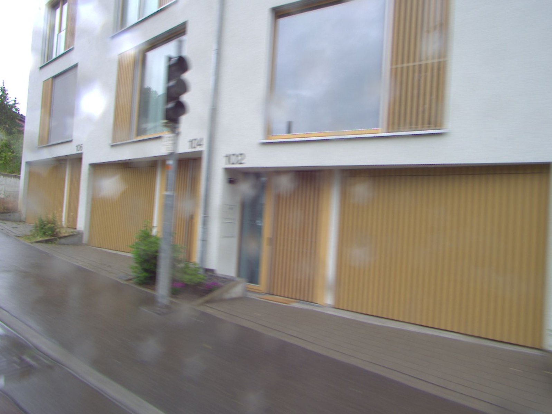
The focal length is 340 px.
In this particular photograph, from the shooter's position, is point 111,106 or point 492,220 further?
point 111,106

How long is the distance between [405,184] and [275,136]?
2.27 metres

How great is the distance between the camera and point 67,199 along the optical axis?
1129 centimetres

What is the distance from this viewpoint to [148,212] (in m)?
8.35

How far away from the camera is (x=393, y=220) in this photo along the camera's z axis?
5303 millimetres

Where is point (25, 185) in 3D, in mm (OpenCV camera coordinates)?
(-9513, -778, 12694)

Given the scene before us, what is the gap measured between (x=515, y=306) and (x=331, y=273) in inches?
99.1

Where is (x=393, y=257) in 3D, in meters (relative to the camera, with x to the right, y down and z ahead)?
(1.81, 0.75, 5.29)

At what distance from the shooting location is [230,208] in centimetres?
627

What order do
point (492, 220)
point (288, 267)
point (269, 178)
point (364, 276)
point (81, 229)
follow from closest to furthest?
point (492, 220), point (364, 276), point (288, 267), point (269, 178), point (81, 229)

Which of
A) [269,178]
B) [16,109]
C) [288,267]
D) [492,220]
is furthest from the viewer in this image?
[16,109]

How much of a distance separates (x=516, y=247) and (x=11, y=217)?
14.9 metres

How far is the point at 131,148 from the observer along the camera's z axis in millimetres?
8386

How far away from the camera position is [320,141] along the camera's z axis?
552 centimetres

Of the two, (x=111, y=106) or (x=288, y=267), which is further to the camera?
(x=111, y=106)

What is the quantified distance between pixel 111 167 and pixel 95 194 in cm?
89

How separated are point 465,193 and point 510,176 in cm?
56

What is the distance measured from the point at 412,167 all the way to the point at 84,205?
9.97 m

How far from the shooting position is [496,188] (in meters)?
4.68

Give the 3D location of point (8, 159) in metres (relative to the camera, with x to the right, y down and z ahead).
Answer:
(-12.49, -2.15, 15.60)

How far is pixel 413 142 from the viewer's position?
16.4ft

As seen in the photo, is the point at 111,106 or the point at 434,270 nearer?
the point at 434,270

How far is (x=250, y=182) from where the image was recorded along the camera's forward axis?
6555mm
